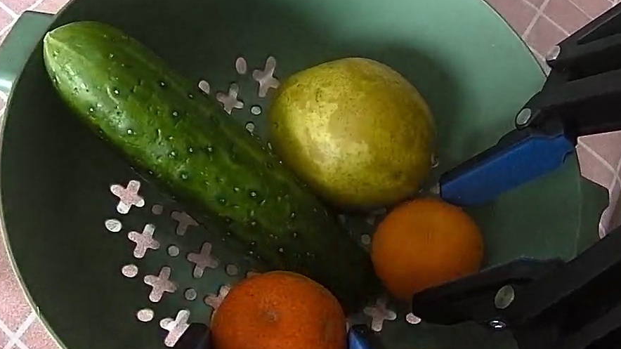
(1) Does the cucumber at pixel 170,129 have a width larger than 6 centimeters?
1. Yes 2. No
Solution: 2.
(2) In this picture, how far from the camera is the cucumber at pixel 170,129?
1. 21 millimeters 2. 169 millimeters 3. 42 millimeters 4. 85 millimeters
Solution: 2.
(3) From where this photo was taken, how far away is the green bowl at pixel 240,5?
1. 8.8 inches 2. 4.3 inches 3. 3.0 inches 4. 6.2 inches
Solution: 1.
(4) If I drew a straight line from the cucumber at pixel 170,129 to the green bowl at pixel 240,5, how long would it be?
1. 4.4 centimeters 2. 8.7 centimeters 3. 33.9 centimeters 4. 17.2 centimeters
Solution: 2.
